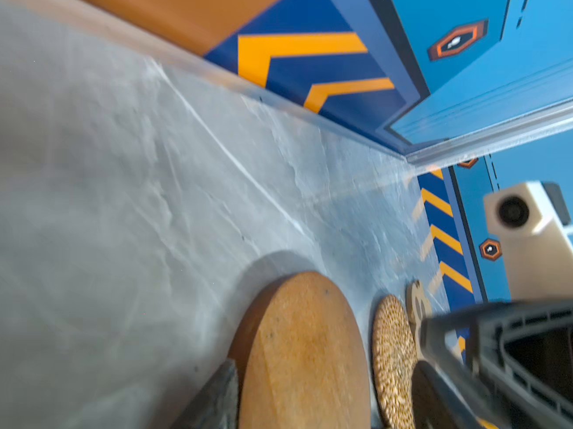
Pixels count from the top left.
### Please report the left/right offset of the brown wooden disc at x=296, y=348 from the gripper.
1.1 cm left

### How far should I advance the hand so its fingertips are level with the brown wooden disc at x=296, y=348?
2.8 cm

